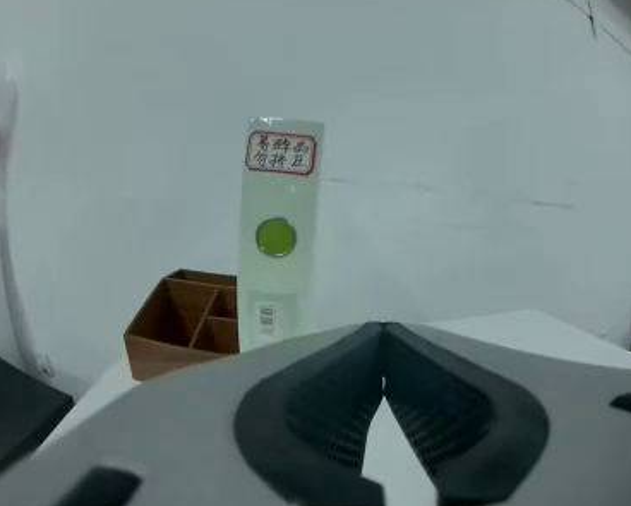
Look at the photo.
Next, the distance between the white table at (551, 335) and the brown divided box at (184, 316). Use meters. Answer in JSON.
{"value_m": 0.724}
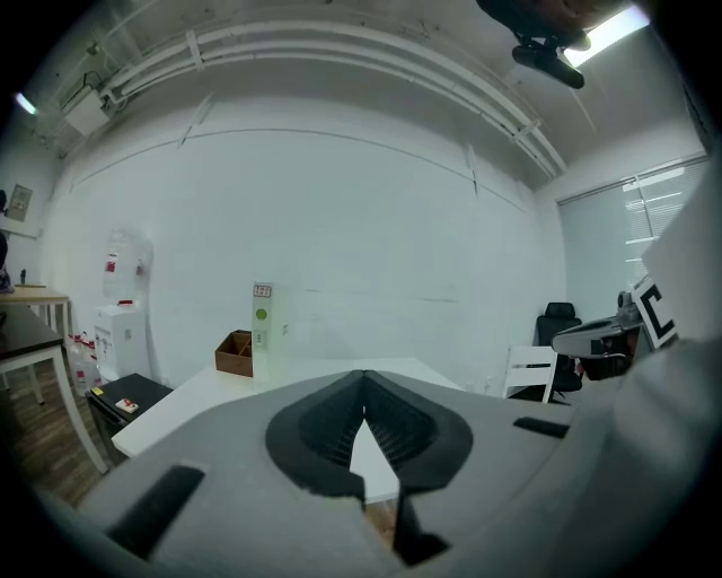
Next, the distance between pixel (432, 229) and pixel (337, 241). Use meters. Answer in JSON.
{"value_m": 0.660}
